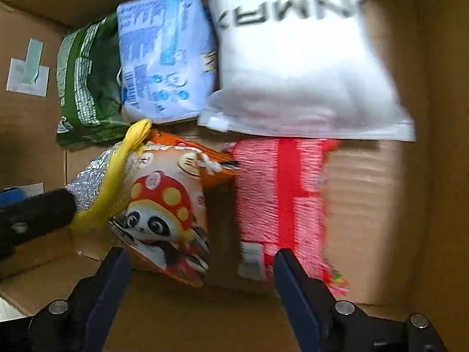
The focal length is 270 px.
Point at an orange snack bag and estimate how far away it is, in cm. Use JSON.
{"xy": [163, 221], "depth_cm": 16.1}
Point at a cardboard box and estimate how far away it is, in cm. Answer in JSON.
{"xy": [430, 221], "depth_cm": 13.4}
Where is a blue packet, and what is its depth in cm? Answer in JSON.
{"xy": [166, 37], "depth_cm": 16.3}
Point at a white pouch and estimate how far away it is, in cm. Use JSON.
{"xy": [299, 67], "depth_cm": 11.9}
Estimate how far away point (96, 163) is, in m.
0.191
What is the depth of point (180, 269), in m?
0.167
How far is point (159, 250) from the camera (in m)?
0.170
